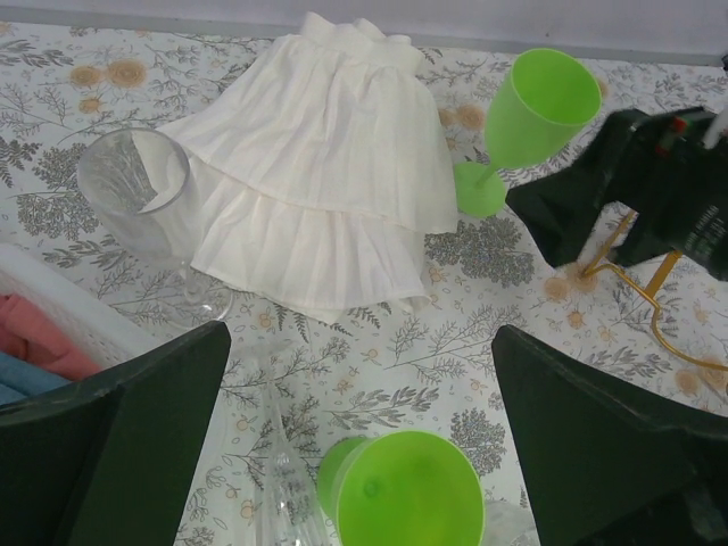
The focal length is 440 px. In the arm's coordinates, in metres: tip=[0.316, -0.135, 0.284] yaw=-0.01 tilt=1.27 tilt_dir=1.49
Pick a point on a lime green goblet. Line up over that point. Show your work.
Lime green goblet: pixel (547, 99)
Where the gripper would land: (293, 411)
Error right in the picture ≈ 0.209 m
Error up in the picture ≈ 0.273 m
Picture right, in the arm's axes = (cos(yaw), sin(yaw)) = (cos(-0.01), sin(-0.01)) = (1.000, -0.010)
Picture up, in the arm's axes = (-sin(yaw), cos(yaw)) = (0.010, 1.000)
Move = error right × picture right + error up × picture up = 0.209 × (1.000, -0.010) + 0.273 × (0.010, 1.000) = (0.212, 0.271) m
Goal = tip + move = (0.316, -0.135) + (0.212, 0.271) = (0.528, 0.136) m
Distance to move = √(0.212² + 0.271²) = 0.344 m
Lined up before moving (within 0.02 m)? 0.344 ≥ 0.02, so no
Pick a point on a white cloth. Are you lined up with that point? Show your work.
White cloth: pixel (320, 158)
Where the gripper would land: (293, 411)
Error right in the picture ≈ 0.007 m
Error up in the picture ≈ 0.234 m
Picture right, in the arm's axes = (cos(yaw), sin(yaw)) = (cos(-0.01), sin(-0.01)) = (1.000, -0.010)
Picture up, in the arm's axes = (-sin(yaw), cos(yaw)) = (0.010, 1.000)
Move = error right × picture right + error up × picture up = 0.007 × (1.000, -0.010) + 0.234 × (0.010, 1.000) = (0.009, 0.234) m
Goal = tip + move = (0.316, -0.135) + (0.009, 0.234) = (0.325, 0.099) m
Distance to move = √(0.009² + 0.234²) = 0.234 m
Lined up (within 0.02 m)? 0.234 ≥ 0.02, so no
